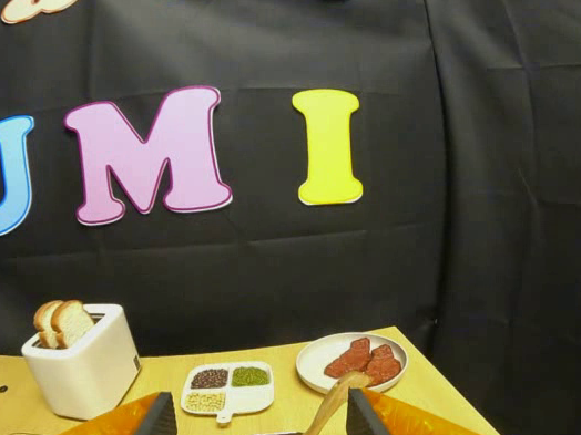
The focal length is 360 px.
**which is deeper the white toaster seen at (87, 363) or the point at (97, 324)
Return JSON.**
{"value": "point at (97, 324)"}

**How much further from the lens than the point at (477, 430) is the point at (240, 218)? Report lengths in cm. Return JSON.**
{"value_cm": 43.2}

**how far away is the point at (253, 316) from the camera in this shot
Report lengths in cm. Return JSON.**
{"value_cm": 83.2}

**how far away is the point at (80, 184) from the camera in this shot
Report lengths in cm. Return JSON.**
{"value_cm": 68.6}

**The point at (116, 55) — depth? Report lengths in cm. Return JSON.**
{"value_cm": 67.5}

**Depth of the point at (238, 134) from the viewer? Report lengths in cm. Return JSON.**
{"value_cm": 78.7}

